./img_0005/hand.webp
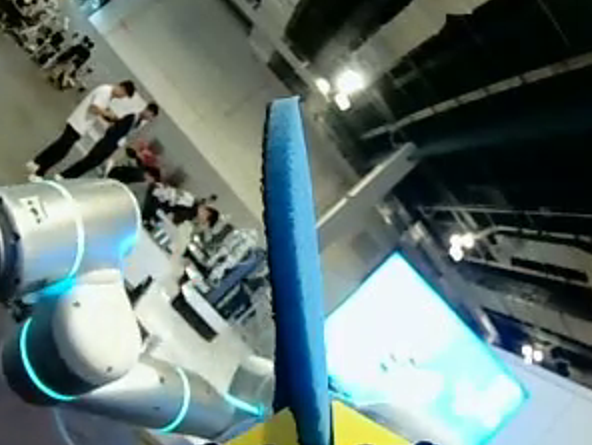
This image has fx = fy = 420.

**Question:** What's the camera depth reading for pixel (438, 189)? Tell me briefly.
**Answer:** Close to 6.67 m.

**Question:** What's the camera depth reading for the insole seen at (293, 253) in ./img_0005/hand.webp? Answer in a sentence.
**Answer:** The depth is 0.09 m.

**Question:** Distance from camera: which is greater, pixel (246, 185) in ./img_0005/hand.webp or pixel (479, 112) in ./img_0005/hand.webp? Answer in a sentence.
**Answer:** My answer is pixel (246, 185) in ./img_0005/hand.webp.

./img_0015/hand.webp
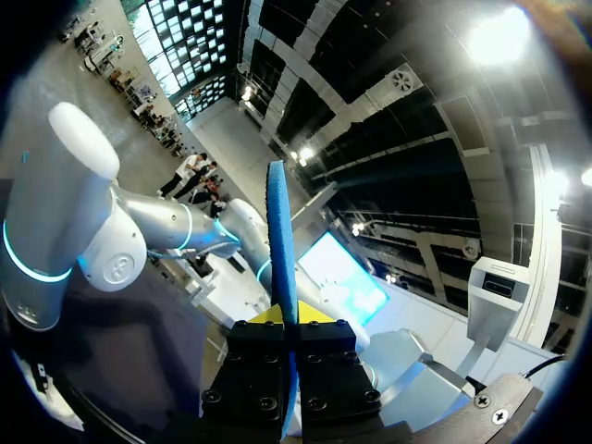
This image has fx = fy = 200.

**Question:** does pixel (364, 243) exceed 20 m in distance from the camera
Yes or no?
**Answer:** No.

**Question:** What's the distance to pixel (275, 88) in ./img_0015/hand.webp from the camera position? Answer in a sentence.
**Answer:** I'd estimate 5.23 m.

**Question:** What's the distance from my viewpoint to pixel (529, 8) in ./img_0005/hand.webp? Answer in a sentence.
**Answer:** It's roughly 3.38 m from the lens.

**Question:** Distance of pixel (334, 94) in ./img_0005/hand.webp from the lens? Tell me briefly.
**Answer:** Looks like 7.14 m.

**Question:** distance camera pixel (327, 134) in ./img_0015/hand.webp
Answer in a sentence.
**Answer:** I'd estimate 4.97 m.

